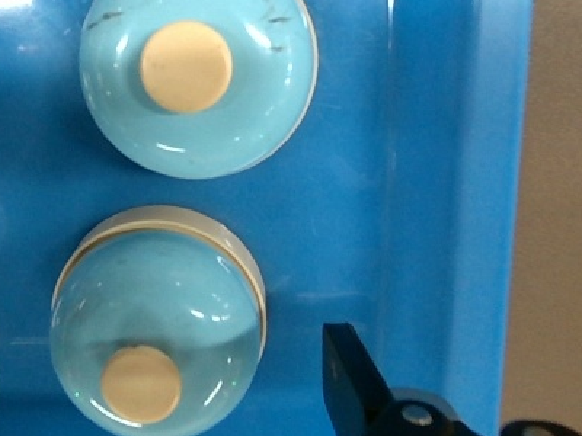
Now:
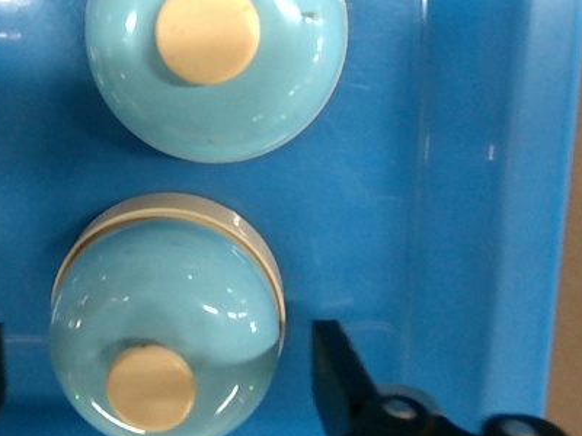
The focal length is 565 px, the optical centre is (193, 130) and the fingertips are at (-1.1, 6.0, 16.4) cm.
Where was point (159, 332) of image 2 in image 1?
[148, 334]
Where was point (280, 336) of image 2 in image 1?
[261, 335]
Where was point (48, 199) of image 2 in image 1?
[50, 211]
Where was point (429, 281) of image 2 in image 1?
[400, 280]
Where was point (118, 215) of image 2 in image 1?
[113, 227]
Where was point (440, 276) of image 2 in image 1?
[408, 275]
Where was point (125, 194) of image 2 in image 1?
[121, 205]
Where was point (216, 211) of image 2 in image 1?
[201, 222]
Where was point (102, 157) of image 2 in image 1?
[99, 171]
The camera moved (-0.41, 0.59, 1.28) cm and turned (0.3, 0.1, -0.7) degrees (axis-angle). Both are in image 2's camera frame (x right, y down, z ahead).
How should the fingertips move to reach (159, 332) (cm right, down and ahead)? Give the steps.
Same point in image 1: (148, 334)
Lens distortion: small, but the parallax is too slight for a reliable depth
Depth by eye ≈ 12.4 cm
Right of the camera = (x - centre x) × depth / focal length = (159 - 193) × 12.4 / 565 = -0.7 cm
Down from the camera = (y - centre y) × depth / focal length = (332 - 130) × 12.4 / 565 = 4.4 cm
From the fingertips = (right, down, depth) - fingertips = (-0.7, 4.4, 12.4) - (-1.1, 6.0, 16.4) = (0.4, -1.6, -4.0) cm
Would closing now pinch that exact spot? no
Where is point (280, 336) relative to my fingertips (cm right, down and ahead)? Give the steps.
Same point in image 1: (261, 335)
Lens distortion: small
Without the rotation = (261, 335) rotated by (-0.3, -0.1, 0.7) degrees = (258, 339)
Parallax in x = 258 - 280 = -22 px
Pixels from centre = 258 - 193 = 65 px
Depth = (focal length × move right - pixels from centre × move ahead) / parallax = (565 × (-0.41) - 65 × 1.28) / (-22) = (-231.65 - 83.2) / (-22) = -314.85 / (-22) = 14.3 cm
Right of the camera = (x - centre x) × depth / focal length = (280 - 193) × 14.3 / 565 = 2.2 cm
Down from the camera = (y - centre y) × depth / focal length = (336 - 130) × 14.3 / 565 = 5.2 cm
From the fingertips = (right, down, depth) - fingertips = (2.2, 5.2, 14.3) - (-1.1, 6.0, 16.4) = (3.3, -0.8, -2.1) cm
Would closing now pinch that exact spot? maybe
